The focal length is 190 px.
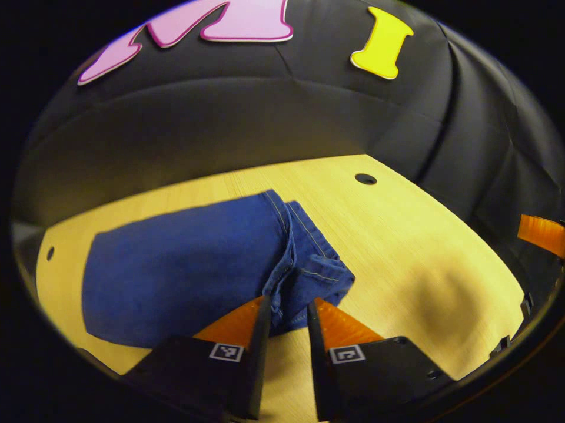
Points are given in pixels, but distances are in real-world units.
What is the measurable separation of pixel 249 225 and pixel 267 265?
7.8cm

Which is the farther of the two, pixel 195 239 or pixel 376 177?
pixel 376 177

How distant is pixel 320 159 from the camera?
0.451 metres

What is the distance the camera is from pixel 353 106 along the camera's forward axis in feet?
1.101

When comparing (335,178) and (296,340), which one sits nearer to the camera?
(296,340)

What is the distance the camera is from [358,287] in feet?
0.672

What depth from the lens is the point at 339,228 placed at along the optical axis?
28.2 centimetres

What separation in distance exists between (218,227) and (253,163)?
190 mm

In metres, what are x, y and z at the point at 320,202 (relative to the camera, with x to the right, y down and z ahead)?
(0.067, -0.018, 0.327)

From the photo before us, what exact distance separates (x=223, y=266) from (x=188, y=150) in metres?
0.243

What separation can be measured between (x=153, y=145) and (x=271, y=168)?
0.819ft

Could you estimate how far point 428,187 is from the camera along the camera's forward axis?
0.549 metres

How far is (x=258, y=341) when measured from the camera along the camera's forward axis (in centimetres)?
7.3

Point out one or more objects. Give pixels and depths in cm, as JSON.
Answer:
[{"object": "wooden table", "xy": [434, 235], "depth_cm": 27.3}, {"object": "blue jeans", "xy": [180, 270], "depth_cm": 19.7}]

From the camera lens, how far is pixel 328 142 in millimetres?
410

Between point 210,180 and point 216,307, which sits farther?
point 210,180

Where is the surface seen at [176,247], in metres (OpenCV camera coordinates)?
(-0.144, 0.054, 0.223)

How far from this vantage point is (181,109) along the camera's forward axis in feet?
0.742
